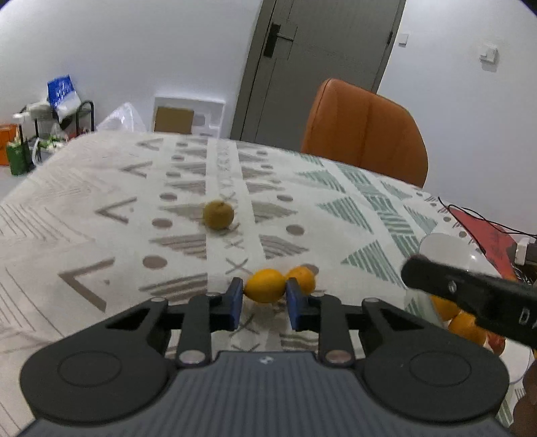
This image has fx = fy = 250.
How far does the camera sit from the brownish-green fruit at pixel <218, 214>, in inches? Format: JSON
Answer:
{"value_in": 8.3}
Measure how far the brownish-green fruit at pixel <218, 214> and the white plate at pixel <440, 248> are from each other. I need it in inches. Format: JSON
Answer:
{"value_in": 9.9}
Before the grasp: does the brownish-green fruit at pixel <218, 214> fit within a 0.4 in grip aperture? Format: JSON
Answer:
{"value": false}
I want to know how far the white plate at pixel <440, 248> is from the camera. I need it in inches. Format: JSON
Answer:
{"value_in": 9.5}
